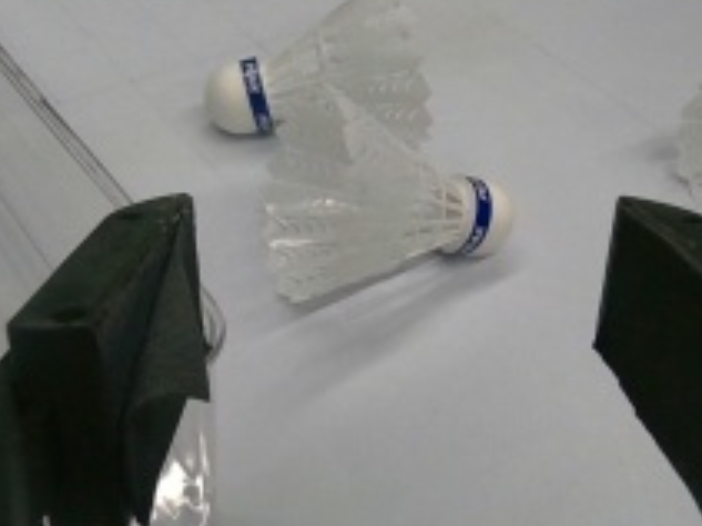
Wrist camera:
**When you look at this picture and think about how far things are from the camera, which would you say is nearer, point column 217, row 88 or point column 111, row 231?
(a) point column 111, row 231
(b) point column 217, row 88**
(a)

**Distance from camera to point column 118, row 281: does it exceed 0.034 m?
(a) No
(b) Yes**
(b)

**So how far away from us is point column 124, row 334 in this picture?
(a) 0.080 m
(b) 0.051 m**
(a)

**What depth would a depth sensor at the camera report for point column 560, row 258?
(a) 0.120 m
(b) 0.254 m**
(b)

**Would you say point column 587, row 58 lies more than 0.7 m from where the camera is?
(a) No
(b) Yes**
(a)

**the depth at point column 530, row 31?
(a) 0.363 m
(b) 1.388 m
(c) 0.710 m**
(a)

